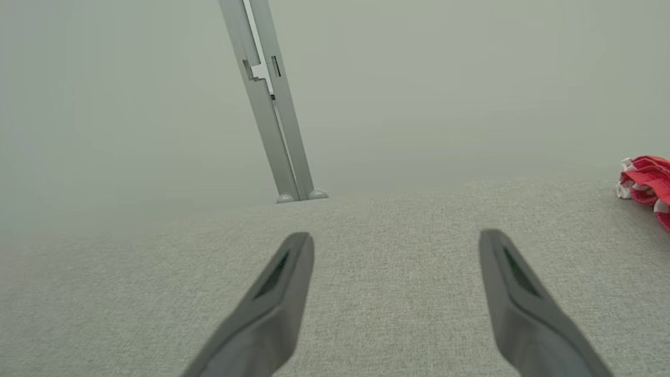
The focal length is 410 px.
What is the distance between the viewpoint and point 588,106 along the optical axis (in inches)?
27.95

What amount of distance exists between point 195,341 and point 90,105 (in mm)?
691

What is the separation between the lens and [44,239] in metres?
0.545

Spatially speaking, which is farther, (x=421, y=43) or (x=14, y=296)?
(x=421, y=43)

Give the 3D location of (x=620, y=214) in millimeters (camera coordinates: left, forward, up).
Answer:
(-253, 340, -22)

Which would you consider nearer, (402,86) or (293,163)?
(402,86)

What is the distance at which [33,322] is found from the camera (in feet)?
1.192

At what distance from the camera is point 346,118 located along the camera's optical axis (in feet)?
2.543

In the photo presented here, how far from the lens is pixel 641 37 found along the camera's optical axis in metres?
0.652

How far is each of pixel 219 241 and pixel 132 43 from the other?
513 mm

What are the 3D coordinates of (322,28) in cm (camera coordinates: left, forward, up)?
(1.9, 71.5, 26.8)

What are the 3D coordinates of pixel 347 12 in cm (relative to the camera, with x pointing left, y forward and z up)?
(-2.2, 69.9, 29.0)

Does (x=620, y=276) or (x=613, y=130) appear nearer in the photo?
(x=620, y=276)

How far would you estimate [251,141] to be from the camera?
0.819m

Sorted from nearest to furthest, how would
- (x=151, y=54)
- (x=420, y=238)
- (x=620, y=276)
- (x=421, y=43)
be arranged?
(x=620, y=276) < (x=420, y=238) < (x=421, y=43) < (x=151, y=54)

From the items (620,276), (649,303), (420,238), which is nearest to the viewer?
(649,303)

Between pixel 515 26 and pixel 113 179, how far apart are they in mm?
817

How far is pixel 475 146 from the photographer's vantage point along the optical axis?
76.5cm

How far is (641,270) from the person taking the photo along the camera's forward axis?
0.891 feet

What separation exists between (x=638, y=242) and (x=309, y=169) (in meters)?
0.608

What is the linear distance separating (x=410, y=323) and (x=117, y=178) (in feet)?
2.595

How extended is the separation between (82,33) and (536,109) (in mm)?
813

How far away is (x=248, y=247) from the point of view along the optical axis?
0.407 meters
